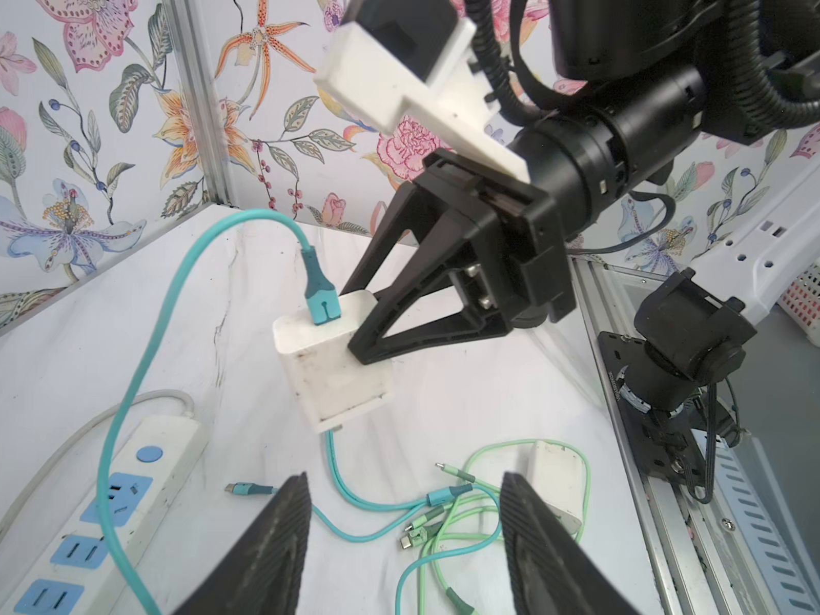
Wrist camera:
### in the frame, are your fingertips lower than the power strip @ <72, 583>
no

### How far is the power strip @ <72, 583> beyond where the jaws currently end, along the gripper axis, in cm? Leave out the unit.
5.7

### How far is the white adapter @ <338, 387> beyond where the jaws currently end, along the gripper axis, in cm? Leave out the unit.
7.1

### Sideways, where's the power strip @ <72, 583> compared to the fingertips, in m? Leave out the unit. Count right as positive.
-0.213

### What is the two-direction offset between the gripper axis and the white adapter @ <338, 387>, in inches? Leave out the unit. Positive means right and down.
[-1.3, 1.0]

